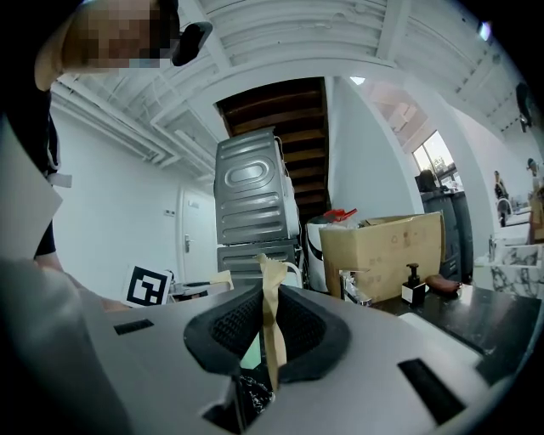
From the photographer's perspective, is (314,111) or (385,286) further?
(314,111)

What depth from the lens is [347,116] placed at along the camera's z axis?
1.040 metres

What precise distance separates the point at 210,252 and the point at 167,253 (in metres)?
1.063

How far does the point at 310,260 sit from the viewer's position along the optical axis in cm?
135.0

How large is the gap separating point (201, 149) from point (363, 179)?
6.992ft

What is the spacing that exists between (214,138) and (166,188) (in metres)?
1.157

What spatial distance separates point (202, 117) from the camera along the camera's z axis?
1172mm

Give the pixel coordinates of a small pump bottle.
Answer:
[413,290]

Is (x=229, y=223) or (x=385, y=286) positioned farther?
(x=229, y=223)

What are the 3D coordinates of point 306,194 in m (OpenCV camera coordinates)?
(0.633, -0.487, 2.320)

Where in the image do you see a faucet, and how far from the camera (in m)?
[353, 285], 0.355 m

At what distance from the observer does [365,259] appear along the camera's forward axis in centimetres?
39.7

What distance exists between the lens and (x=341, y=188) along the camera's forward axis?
169.8cm

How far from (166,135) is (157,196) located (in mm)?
930

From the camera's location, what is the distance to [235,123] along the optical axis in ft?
4.631

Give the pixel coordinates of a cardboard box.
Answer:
[393, 247]

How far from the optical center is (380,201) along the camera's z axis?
2.903ft

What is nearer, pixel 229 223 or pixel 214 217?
pixel 229 223

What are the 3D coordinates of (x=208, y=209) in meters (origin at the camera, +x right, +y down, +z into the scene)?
(-1.473, -0.271, 2.790)

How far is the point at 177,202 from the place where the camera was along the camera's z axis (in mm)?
1964
